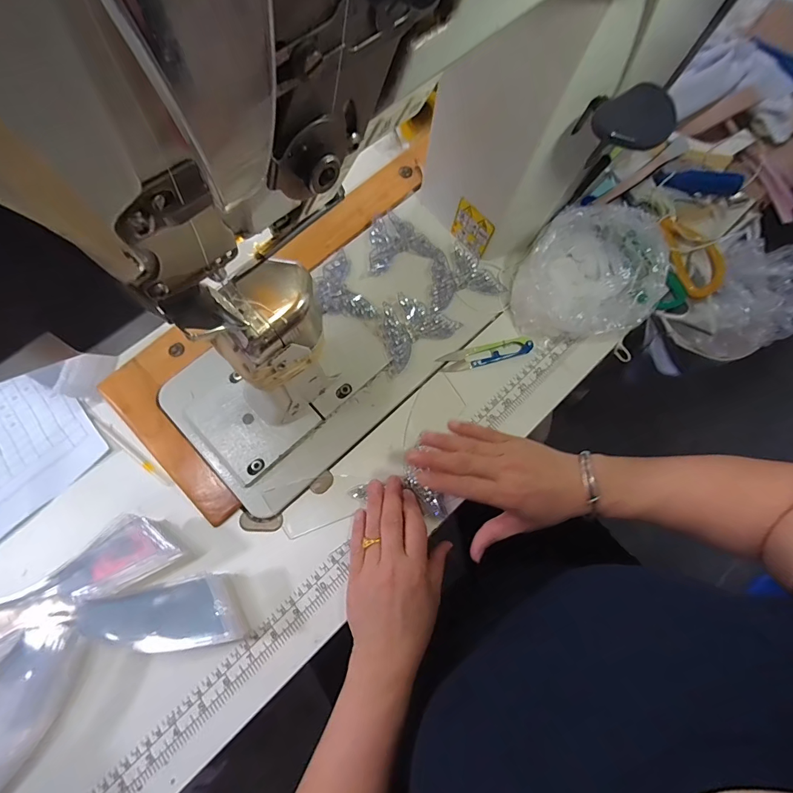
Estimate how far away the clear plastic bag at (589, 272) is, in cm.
41.3
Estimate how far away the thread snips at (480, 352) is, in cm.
43.7
